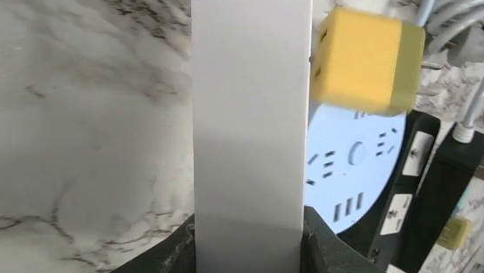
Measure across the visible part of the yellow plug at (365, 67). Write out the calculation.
Real size: about 4.3 cm
Edge pixels: (357, 110), (376, 14)
Size in the image = sqrt((376 - 357)^2 + (110 - 14)^2) = 98 px
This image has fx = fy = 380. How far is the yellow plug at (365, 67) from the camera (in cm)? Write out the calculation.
Distance = focal length * real size / size in the image = 380 * 4.3 / 98 = 16.7 cm
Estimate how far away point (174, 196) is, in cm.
18.2
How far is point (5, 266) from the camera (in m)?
0.14
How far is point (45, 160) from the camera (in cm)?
13.7
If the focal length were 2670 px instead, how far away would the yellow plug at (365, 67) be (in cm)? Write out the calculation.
Distance = focal length * real size / size in the image = 2670 * 4.3 / 98 = 117.2 cm
